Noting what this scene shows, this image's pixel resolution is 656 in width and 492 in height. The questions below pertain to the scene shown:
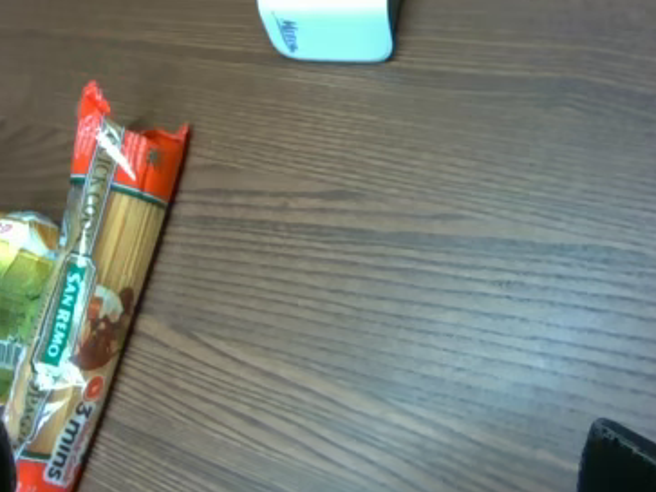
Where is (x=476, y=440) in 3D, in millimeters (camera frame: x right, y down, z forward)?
(82, 108, 334)

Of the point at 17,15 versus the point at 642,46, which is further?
the point at 17,15

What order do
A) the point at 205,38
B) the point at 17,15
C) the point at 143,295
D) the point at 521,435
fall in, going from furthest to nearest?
the point at 17,15, the point at 205,38, the point at 143,295, the point at 521,435

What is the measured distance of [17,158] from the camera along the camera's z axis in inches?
19.09

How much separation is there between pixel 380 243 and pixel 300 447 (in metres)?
0.135

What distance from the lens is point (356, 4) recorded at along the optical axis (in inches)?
14.35

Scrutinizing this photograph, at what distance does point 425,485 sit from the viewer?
33.4 cm

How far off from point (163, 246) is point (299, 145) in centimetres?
12.3

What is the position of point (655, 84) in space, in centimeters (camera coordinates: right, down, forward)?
(19.5, -9.7, 35.9)

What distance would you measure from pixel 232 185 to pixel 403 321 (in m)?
0.157

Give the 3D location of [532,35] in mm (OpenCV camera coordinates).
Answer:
(133, -138, 388)

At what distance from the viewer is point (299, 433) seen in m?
0.361

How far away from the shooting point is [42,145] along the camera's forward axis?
1.575 feet

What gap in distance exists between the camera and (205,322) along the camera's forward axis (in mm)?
396

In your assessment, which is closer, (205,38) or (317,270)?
(317,270)

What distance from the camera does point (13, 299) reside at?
1.311 ft

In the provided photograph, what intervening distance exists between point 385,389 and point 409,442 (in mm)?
32

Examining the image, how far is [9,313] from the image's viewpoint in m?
0.397

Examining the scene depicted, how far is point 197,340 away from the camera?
0.395 meters

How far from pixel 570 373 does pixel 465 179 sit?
12.9cm

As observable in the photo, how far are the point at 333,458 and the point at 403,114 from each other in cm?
22.5

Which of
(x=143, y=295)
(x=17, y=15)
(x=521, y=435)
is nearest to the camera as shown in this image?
(x=521, y=435)
